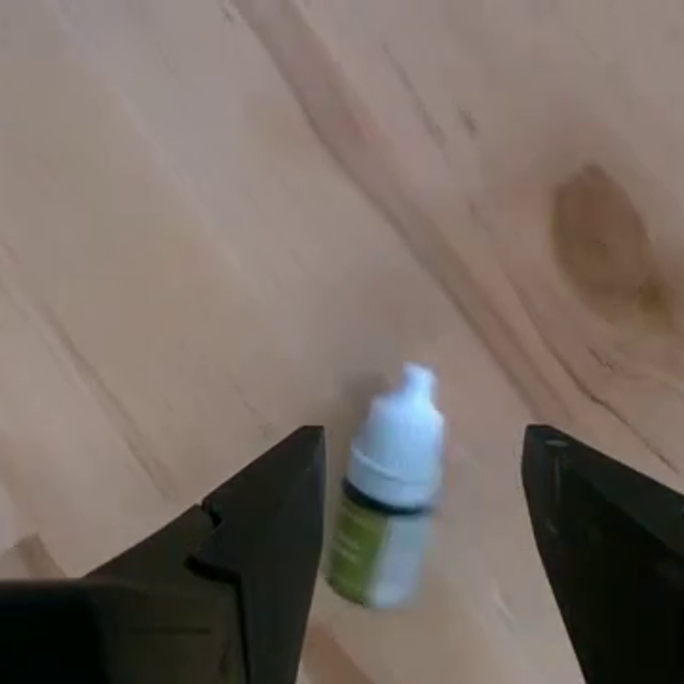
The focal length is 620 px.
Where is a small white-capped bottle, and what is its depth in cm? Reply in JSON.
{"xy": [394, 472], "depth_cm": 12.5}
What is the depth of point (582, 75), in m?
0.112
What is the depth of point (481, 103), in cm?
11.7
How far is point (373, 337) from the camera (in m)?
0.130
